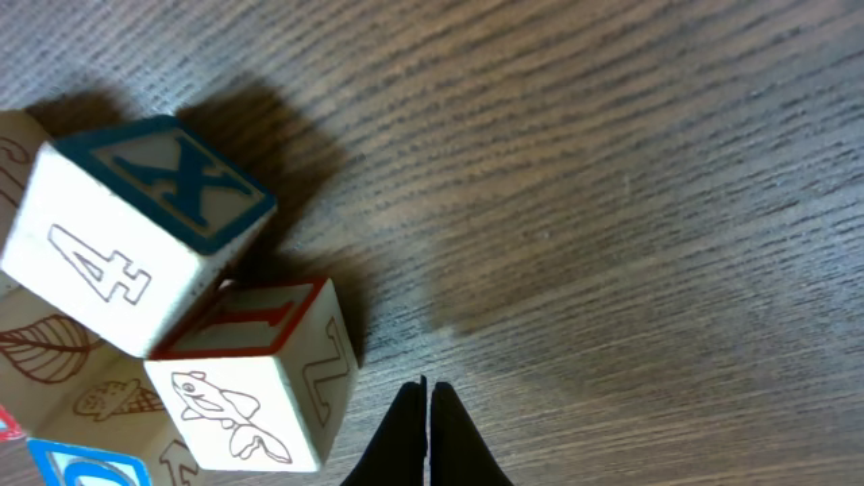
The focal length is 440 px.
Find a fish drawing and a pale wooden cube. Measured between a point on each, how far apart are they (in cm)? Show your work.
Fish drawing: pixel (230, 407), depth ≈ 8.5 cm
Pale wooden cube: pixel (253, 370), depth ≈ 8.0 cm
Difference in the image plane ≈ 1.1 cm
Depth difference = 8.5 − 8.0 = 0.5 cm
Total distance = √(difference in the image plane² + depth difference²) = √(1.1² + 0.5²) = 1.2 cm
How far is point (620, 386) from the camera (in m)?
0.107
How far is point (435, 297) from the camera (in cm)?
10.3
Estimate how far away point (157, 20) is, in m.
0.085
